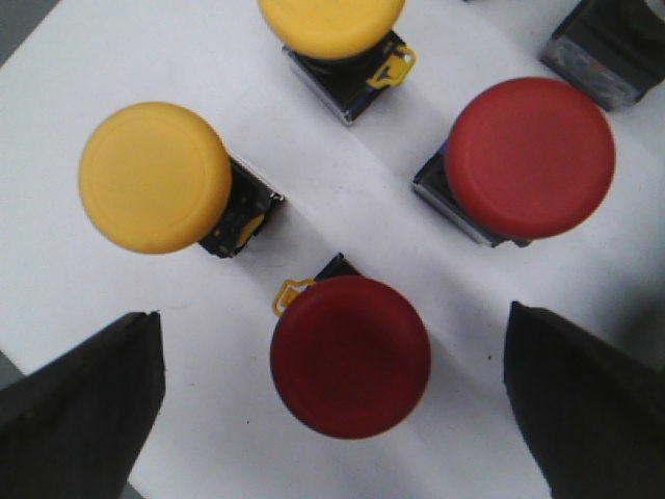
How much jaw opening does the red button at (349, 352) require?
3.8 cm
Jaw opening for the yellow button at (156, 165)?
3.7 cm
The red button at (349, 352) — depth?
12.1 cm
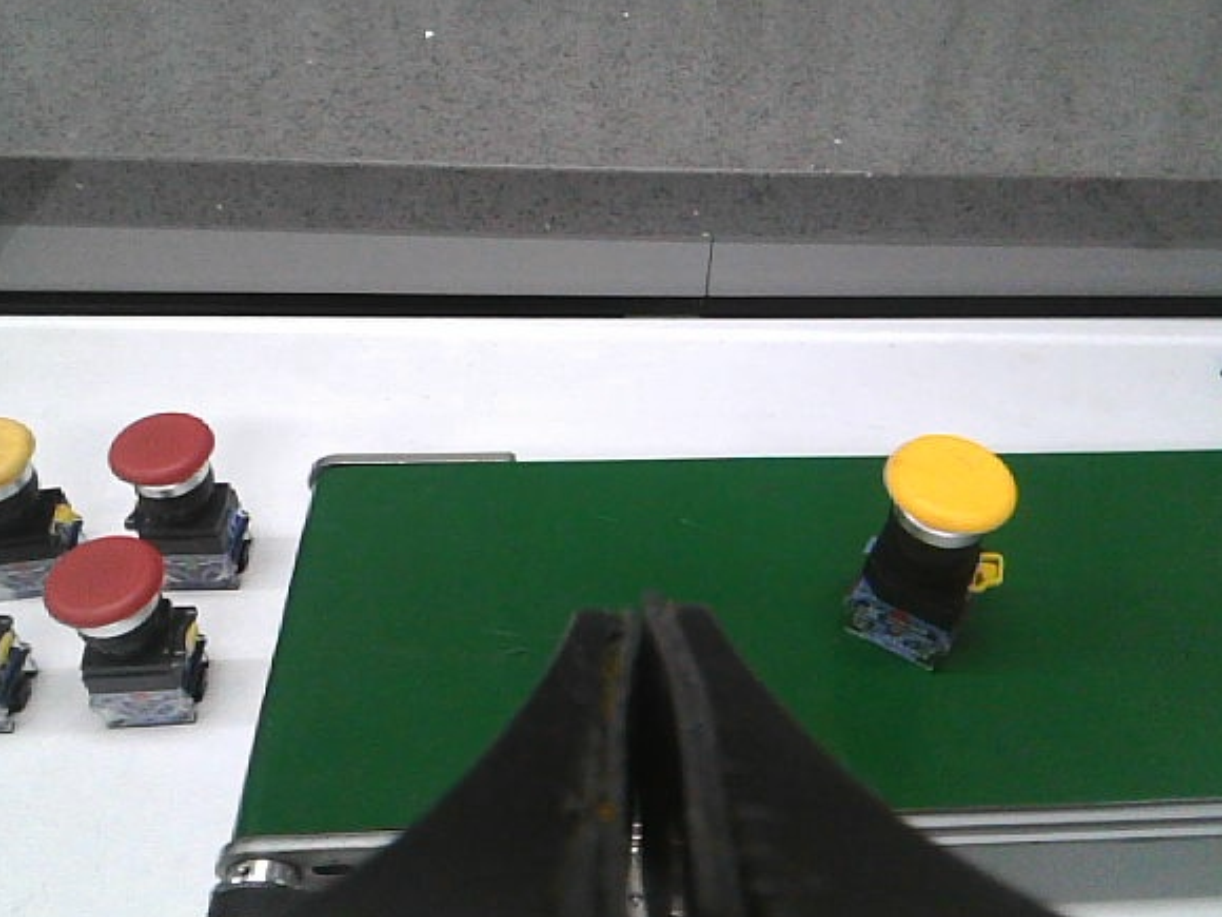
How much jaw opening does the yellow round button cap at (942, 479) require?
3.8 cm
The red button at (106, 580) — depth?
35.3 cm
